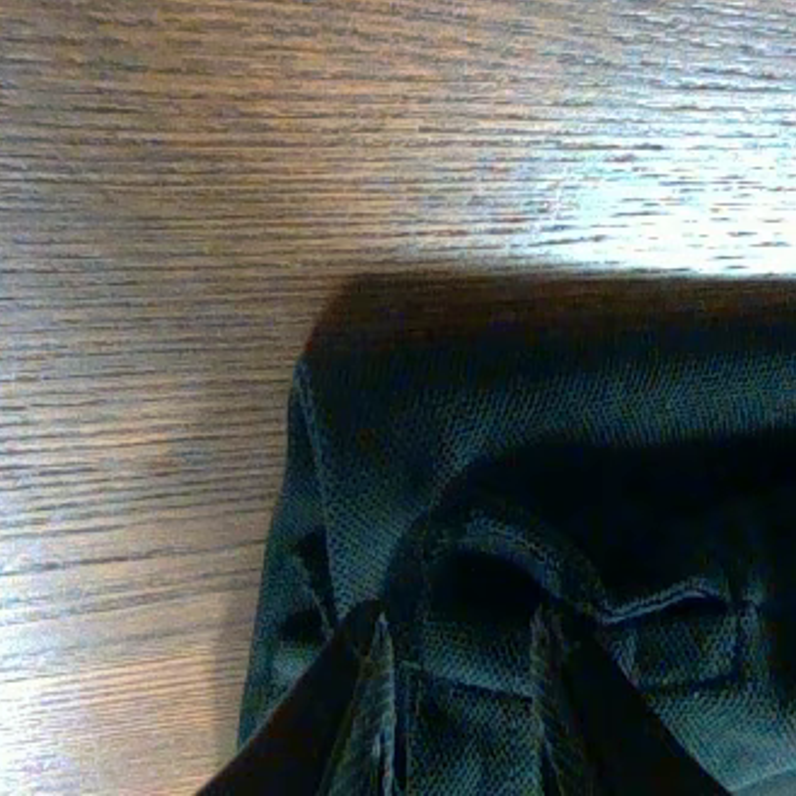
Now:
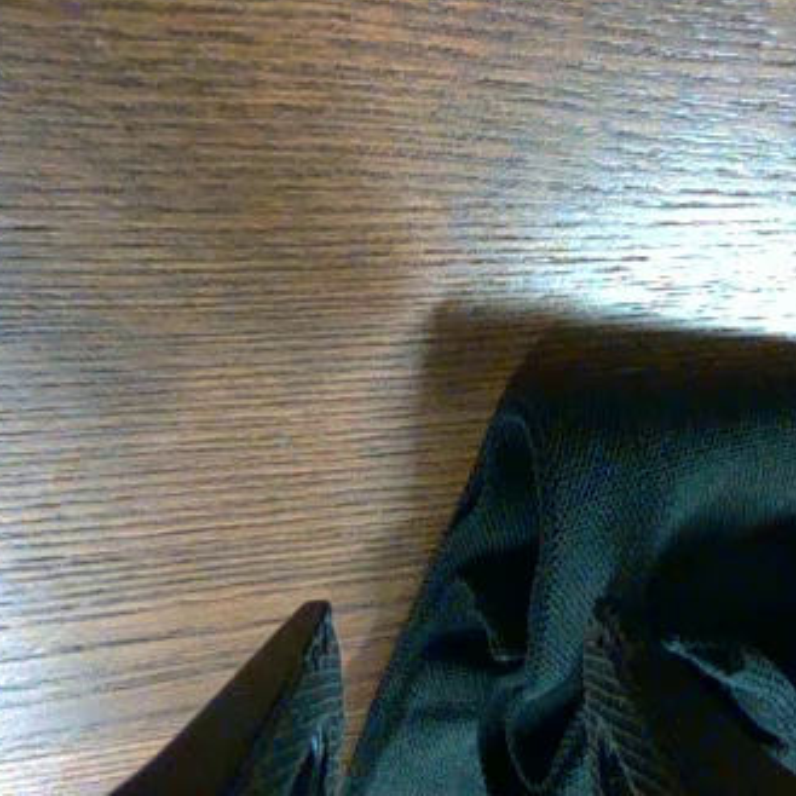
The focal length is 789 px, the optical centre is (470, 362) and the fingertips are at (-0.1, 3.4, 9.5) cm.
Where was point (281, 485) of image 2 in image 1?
[265, 392]
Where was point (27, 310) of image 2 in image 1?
out of view
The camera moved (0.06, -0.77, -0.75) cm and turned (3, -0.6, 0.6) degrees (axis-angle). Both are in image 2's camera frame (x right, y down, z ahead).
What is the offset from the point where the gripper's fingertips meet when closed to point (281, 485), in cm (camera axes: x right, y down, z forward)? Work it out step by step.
Match in image 1: (265, 392)
Lens distortion: small
Without the rotation = (265, 392) rotated by (-3, 0.6, -0.6) degrees = (274, 435)
Parallax in y = 435 - 485 = -50 px
Pixels from centre = 435 - 362 = 73 px
Depth = (focal length * move down - pixels from centre * move ahead) / parallax = (789 * (-0.77) - 73 * (-0.75)) / (-50) = (-607.53 - (-54.75)) / (-50) = -552.78 / (-50) = 11.1 cm
Right of the camera = (x - centre x) * depth / focal length = (281 - 470) * 11.1 / 789 = -2.7 cm
Down from the camera = (y - centre y) * depth / focal length = (485 - 362) * 11.1 / 789 = 1.7 cm
From the fingertips = (right, down, depth) - fingertips = (-2.7, 1.7, 11.1) - (-0.1, 3.4, 9.5) = (-2.6, -1.7, 1.6) cm
If I closed now, would that point be between the fingertips? no
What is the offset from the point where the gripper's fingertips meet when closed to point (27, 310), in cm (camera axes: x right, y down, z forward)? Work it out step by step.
Match in image 1: out of view, so can't triangulate
Estimated depth ~ 8.9 cm
Right of the camera = (x - centre x) * depth / focal length = (27 - 470) * 8.9 / 789 = -5.0 cm
Down from the camera = (y - centre y) * depth / focal length = (310 - 362) * 8.9 / 789 = -0.6 cm
From the fingertips = (right, down, depth) - fingertips = (-5.0, -0.6, 8.9) - (-0.1, 3.4, 9.5) = (-4.9, -4.0, -0.6) cm
If I closed now, would that point be between the fingertips? no
